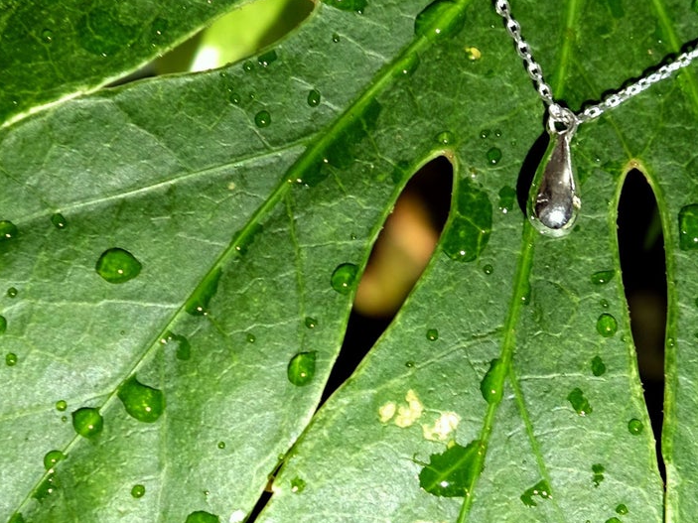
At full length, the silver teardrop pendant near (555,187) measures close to 1.5 centimetres.
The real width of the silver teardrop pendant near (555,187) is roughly 0.6 centimetres.
